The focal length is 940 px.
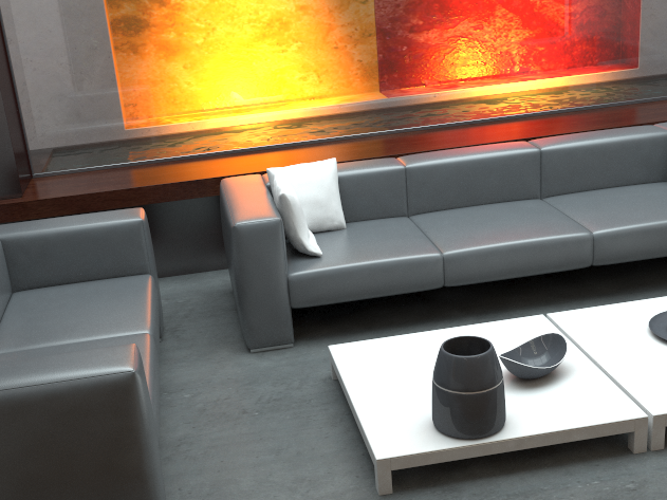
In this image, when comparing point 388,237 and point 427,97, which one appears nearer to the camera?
point 388,237

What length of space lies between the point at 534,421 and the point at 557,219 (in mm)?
1688

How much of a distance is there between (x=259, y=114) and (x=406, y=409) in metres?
2.89

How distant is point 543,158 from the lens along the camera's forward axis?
17.0ft

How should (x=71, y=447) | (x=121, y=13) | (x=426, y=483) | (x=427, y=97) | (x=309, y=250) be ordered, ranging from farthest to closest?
(x=427, y=97) → (x=121, y=13) → (x=309, y=250) → (x=426, y=483) → (x=71, y=447)

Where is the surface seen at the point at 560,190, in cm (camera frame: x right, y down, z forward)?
(126, -32, 526)

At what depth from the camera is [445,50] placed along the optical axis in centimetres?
602

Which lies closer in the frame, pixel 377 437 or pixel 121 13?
pixel 377 437

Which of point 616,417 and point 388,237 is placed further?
point 388,237

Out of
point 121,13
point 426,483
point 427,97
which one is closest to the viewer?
point 426,483

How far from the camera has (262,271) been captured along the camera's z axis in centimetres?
437

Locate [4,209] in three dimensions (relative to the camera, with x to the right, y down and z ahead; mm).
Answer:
(-1857, -227, 5264)

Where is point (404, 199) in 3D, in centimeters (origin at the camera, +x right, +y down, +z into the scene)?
(38, -27, 512)

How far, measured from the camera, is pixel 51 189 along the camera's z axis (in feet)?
18.0

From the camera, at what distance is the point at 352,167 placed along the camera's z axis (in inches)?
200

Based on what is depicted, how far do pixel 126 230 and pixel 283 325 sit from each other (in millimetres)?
886

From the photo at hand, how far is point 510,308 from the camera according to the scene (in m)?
4.79

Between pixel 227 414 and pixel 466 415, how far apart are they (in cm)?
114

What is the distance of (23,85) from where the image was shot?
563 centimetres

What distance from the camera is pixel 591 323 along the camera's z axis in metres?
4.16

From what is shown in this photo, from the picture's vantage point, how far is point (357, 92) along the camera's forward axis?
6.00 metres

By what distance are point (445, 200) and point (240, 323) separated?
138cm

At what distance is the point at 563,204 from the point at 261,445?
2.30 metres
